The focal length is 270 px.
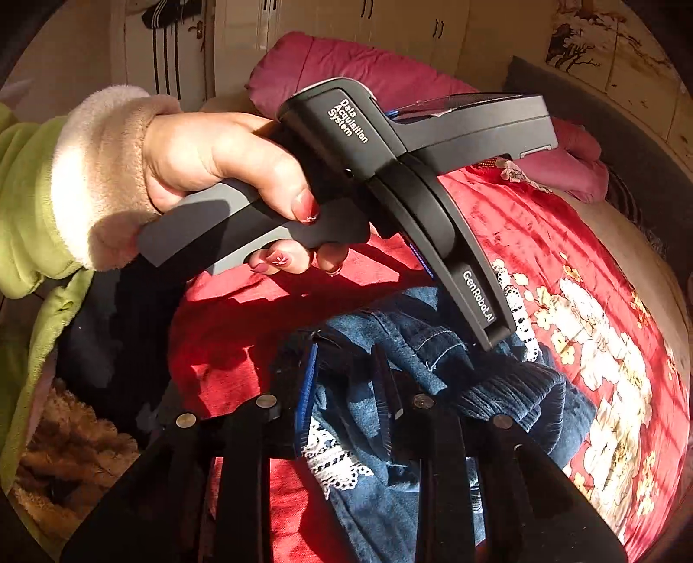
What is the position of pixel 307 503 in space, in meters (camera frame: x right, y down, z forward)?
(-0.024, 0.142, 0.129)

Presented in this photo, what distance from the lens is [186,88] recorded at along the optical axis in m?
1.608

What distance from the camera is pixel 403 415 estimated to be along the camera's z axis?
7.5 cm

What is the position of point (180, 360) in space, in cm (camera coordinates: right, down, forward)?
(-14.1, 6.5, 19.1)

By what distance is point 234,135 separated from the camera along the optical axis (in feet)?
0.281

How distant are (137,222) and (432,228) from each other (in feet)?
0.451

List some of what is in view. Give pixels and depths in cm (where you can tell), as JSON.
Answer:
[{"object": "pants", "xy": [425, 354]}, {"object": "pink pillow", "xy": [368, 69], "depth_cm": 44.1}]

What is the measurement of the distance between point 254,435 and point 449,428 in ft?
0.184

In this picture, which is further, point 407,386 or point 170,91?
point 170,91

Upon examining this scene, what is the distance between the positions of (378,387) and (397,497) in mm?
103

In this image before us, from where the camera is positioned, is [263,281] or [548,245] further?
[548,245]

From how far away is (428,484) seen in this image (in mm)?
48

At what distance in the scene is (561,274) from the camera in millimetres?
292

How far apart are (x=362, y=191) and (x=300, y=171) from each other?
27mm

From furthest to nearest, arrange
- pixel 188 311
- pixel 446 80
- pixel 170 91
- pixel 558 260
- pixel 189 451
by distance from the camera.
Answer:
pixel 170 91 > pixel 446 80 > pixel 558 260 > pixel 188 311 > pixel 189 451

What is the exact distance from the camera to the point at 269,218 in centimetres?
11.1

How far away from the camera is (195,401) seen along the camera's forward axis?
6.84 inches

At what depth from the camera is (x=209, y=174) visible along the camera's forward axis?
94 millimetres
